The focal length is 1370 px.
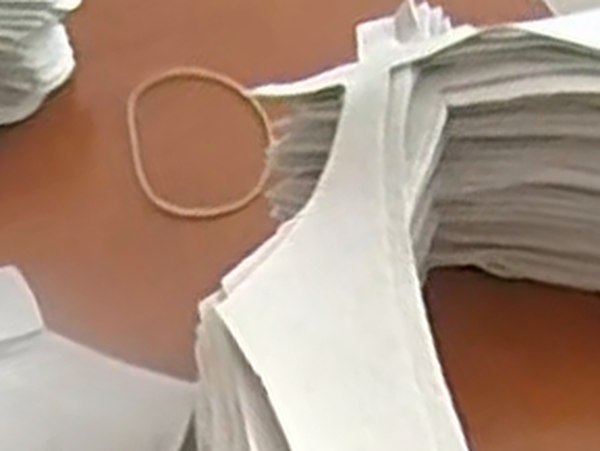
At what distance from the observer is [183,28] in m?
0.660

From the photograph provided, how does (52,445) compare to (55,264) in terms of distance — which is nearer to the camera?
(52,445)

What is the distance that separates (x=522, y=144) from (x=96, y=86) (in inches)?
8.51

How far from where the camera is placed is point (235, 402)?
0.396 meters

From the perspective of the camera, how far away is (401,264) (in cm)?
42.6

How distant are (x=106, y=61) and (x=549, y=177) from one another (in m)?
0.229

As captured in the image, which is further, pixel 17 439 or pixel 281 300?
pixel 17 439

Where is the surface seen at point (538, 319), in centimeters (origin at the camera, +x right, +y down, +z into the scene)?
(9.4, 3.7, 54.7)

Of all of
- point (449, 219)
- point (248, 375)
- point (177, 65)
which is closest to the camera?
point (248, 375)

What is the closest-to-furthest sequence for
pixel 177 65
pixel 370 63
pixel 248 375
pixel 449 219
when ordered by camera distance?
pixel 248 375 < pixel 370 63 < pixel 449 219 < pixel 177 65

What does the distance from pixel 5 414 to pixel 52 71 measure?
175 millimetres

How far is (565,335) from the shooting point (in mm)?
544

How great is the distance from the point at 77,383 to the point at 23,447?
31 mm

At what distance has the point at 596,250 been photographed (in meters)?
0.538

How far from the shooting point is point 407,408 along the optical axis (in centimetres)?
39.7

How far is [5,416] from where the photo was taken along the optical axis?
49.1 centimetres

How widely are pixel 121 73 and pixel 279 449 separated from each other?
30.0 centimetres

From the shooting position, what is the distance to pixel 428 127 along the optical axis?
0.470m

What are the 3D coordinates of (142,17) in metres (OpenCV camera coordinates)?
(-0.077, -0.101, 0.665)

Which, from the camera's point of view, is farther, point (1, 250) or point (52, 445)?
point (1, 250)

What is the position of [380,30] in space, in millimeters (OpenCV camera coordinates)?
(29, -72, 513)

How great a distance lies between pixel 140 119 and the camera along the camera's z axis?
0.618 m

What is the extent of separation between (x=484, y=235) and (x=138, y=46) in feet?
0.674
